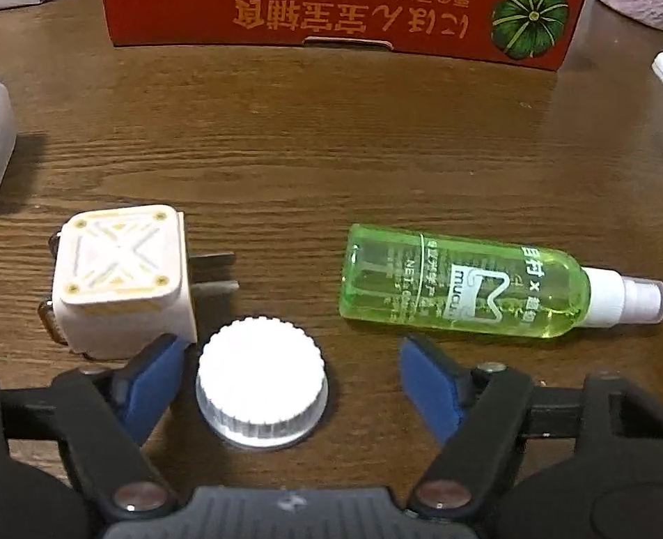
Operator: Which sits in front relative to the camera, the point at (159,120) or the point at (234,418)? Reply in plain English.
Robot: Between the point at (159,120) and the point at (234,418), the lens is nearest to the point at (234,418).
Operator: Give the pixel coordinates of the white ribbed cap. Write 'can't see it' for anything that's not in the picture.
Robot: (260,392)
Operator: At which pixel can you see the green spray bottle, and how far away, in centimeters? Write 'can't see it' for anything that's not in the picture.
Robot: (464,284), 16 cm
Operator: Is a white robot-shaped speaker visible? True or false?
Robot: False
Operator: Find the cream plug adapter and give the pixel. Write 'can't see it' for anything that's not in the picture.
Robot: (120,281)
